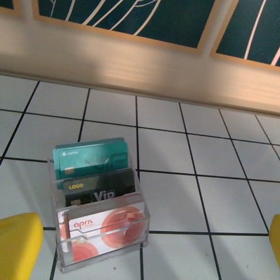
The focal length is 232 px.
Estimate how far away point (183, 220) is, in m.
0.331
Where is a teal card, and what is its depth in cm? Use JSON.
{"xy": [90, 159], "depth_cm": 28.4}
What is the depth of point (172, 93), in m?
0.552
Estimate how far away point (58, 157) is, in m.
0.269
